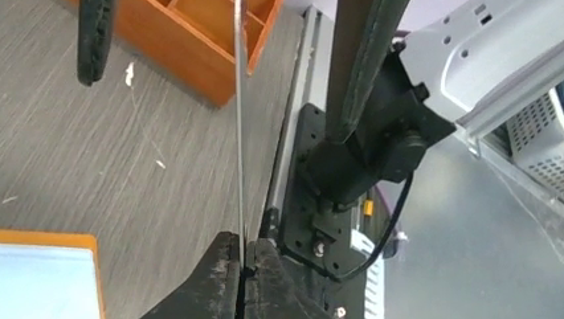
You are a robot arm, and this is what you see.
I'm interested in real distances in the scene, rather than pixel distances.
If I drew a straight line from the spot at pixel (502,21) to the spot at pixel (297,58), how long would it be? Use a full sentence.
Measured in 3D, the distance from the spot at pixel (502,21) to the spot at pixel (297,58) is 30 centimeters.

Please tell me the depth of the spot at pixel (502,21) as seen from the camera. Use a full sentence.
The image puts the spot at pixel (502,21) at a depth of 40 centimeters.

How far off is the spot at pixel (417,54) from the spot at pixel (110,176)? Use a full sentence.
distance from the spot at pixel (110,176) to the spot at pixel (417,54) is roughly 25 centimeters

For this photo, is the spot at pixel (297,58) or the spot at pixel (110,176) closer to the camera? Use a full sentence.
Between the spot at pixel (297,58) and the spot at pixel (110,176), the one closer to the camera is the spot at pixel (110,176).

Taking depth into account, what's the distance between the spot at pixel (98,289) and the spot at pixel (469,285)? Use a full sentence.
A string stretched from the spot at pixel (98,289) to the spot at pixel (469,285) would measure 42 centimeters.

